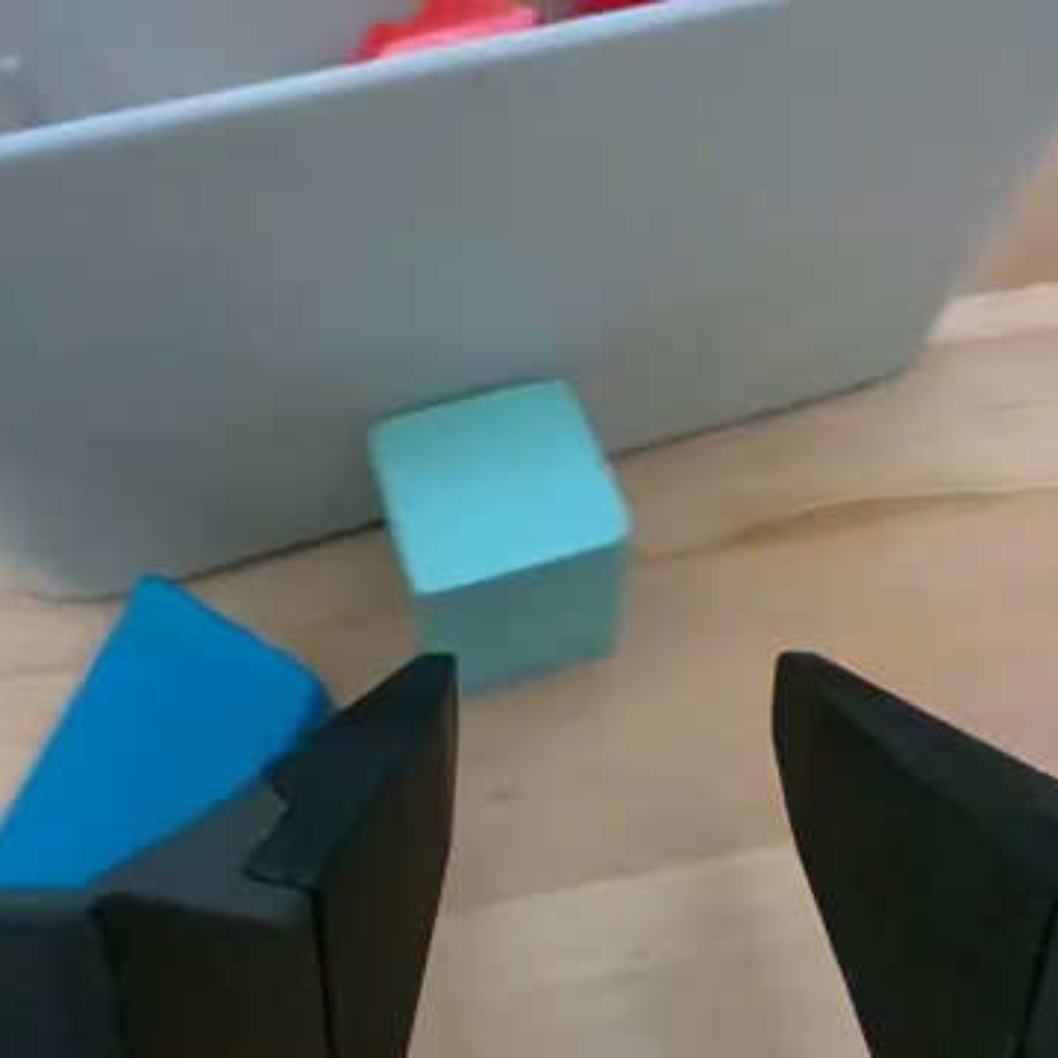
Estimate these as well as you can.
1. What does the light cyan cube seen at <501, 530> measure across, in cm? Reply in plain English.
The breadth of the light cyan cube seen at <501, 530> is about 3.3 centimeters.
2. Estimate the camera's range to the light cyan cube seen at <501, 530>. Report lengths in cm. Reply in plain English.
Along the camera's viewing axis, the light cyan cube seen at <501, 530> is 13.4 centimeters out.
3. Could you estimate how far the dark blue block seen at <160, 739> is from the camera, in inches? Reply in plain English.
Along the camera's viewing axis, the dark blue block seen at <160, 739> is 4.9 inches out.
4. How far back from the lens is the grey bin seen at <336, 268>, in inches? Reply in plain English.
The grey bin seen at <336, 268> lies at roughly 4.4 inches from the camera.
